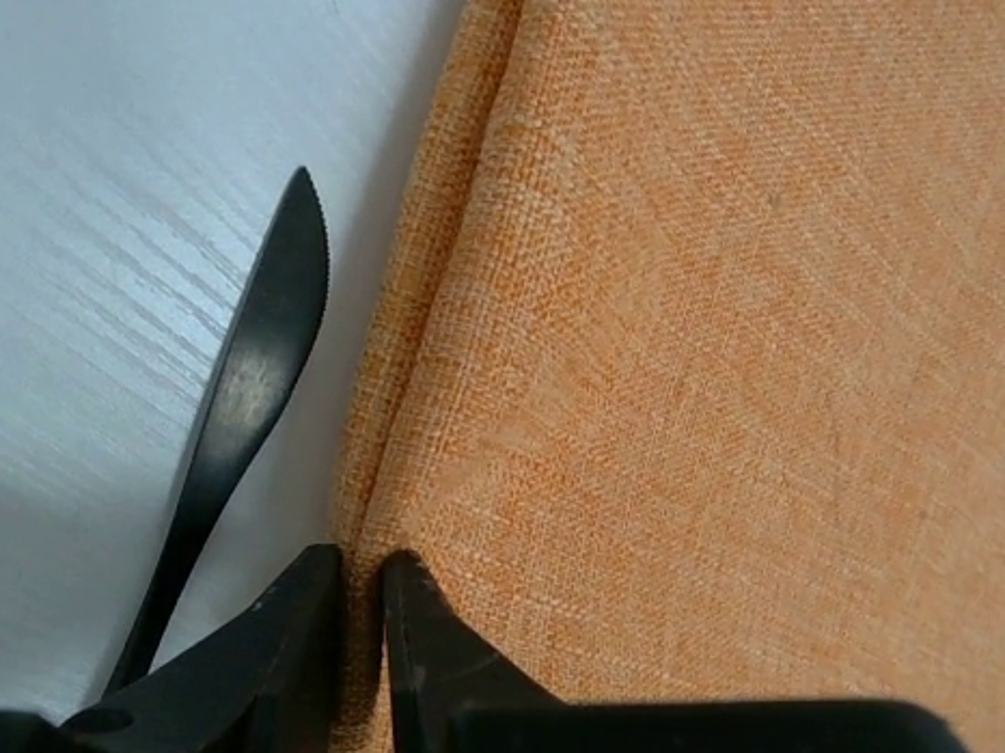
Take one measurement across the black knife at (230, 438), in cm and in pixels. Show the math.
Physical size ≈ 1.2 cm
Opposite edges: (194, 425), (259, 450)
Apparent size = √((259 − 194)² + (450 − 425)²) = 70 px
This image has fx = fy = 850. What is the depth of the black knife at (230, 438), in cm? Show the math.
Distance = focal length × physical size ÷ apparent size = 850 × 1.2 ÷ 70 = 14.6 cm
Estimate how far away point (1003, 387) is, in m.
0.269
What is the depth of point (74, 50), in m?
0.124
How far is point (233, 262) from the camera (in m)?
0.143
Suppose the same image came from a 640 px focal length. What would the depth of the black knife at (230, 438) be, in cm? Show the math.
Distance = focal length × physical size ÷ apparent size = 640 × 1.2 ÷ 70 = 11.0 cm
